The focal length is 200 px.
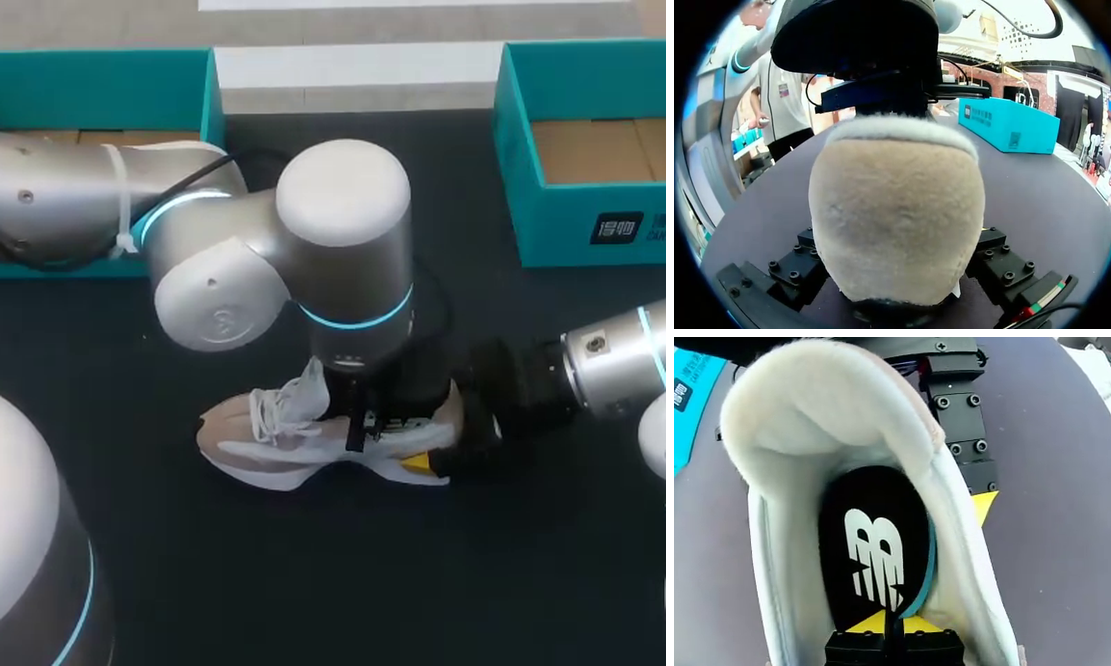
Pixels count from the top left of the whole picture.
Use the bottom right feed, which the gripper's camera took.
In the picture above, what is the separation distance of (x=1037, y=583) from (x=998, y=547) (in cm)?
4.8

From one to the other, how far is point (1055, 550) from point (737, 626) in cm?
29.9

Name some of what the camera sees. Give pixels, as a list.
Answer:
- black insole [873,539]

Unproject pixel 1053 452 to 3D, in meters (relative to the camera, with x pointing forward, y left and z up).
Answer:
(0.143, -0.148, 0.053)

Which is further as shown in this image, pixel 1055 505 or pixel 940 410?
pixel 1055 505

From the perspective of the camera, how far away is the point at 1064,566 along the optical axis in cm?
12.0

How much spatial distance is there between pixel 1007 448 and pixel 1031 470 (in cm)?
2.7

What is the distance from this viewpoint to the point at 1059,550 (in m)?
0.123

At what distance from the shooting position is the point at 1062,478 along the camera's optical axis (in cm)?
13.7

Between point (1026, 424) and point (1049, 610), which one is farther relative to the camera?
point (1026, 424)

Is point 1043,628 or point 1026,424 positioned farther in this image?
point 1026,424

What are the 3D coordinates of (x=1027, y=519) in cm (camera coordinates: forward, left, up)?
(13.2, -10.4, -1.0)

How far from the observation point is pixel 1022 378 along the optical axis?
0.165 meters

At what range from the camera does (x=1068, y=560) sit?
12.0cm

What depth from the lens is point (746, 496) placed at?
155mm

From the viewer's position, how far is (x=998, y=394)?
0.159m

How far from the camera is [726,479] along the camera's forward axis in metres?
0.163

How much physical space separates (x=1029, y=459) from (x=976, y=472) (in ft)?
0.358
